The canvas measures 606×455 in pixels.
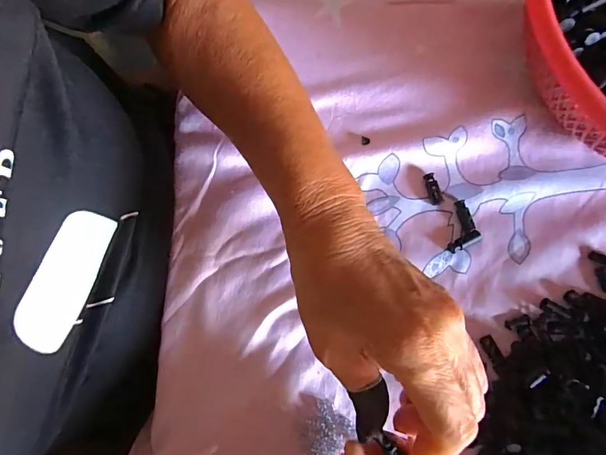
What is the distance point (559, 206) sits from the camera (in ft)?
1.003

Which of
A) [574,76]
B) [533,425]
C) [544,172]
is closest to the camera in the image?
[574,76]

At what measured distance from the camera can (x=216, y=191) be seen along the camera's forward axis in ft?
1.022

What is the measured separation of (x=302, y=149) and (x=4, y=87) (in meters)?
0.140

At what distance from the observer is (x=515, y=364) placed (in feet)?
0.900

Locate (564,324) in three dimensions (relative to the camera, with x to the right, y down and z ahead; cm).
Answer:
(18.7, 6.9, 28.6)

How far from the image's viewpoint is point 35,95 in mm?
193

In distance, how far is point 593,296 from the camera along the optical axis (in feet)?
0.952

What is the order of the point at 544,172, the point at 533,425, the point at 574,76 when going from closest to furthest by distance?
the point at 574,76
the point at 533,425
the point at 544,172

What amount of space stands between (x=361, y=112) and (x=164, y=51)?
15.2cm

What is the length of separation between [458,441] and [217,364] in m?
0.169

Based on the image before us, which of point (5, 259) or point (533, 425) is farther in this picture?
point (533, 425)

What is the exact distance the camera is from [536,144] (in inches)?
12.34

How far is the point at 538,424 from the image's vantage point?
0.253 meters

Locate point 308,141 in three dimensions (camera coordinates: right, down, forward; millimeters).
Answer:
(3, -48, 225)

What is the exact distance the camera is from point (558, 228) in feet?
0.989

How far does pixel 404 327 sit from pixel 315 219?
2.72 inches

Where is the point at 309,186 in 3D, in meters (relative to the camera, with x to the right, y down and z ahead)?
(0.003, -0.022, 0.215)

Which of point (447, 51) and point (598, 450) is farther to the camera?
point (447, 51)

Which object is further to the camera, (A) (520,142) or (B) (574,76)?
(A) (520,142)

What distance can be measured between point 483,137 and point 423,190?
0.211 ft

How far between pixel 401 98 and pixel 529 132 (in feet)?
0.340

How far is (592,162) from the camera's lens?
0.312 metres
